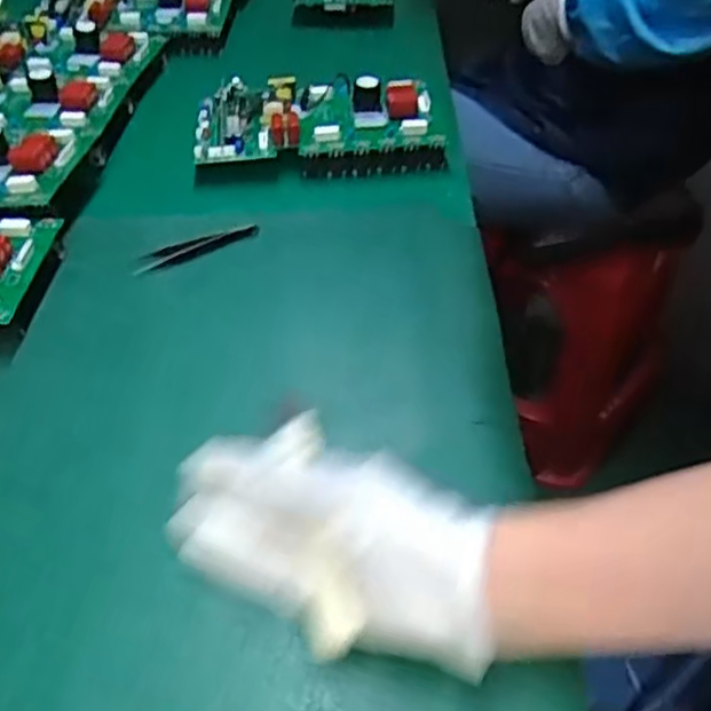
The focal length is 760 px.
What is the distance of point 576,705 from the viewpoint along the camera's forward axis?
0.356 metres

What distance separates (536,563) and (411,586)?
5.8cm

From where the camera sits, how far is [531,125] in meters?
0.964

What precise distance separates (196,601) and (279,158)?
0.423 meters

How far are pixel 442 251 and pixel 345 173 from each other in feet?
0.462

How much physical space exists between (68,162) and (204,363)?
0.231 meters

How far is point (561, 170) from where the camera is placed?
962 mm

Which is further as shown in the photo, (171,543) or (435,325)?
(435,325)

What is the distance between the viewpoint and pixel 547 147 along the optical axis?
965 mm

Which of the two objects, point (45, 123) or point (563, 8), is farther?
point (563, 8)

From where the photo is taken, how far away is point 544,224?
103.2 cm

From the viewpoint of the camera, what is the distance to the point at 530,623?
34.9 cm

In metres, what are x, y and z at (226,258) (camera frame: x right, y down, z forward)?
(-0.102, -0.076, 0.601)

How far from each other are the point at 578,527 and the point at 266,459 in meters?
0.158

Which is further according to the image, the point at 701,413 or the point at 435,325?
the point at 701,413

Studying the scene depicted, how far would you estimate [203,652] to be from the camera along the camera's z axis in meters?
0.368

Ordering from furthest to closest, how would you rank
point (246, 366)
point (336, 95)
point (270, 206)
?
1. point (336, 95)
2. point (270, 206)
3. point (246, 366)

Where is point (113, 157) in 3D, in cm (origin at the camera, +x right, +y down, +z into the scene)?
(-22.2, -18.2, 69.9)

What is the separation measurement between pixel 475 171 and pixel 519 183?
0.185 ft

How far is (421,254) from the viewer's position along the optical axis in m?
0.616

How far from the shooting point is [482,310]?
562 millimetres

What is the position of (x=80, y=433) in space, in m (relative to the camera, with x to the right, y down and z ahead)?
(-0.176, 0.050, 0.479)

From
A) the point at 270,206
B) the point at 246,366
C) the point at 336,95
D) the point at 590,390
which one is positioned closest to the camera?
the point at 246,366
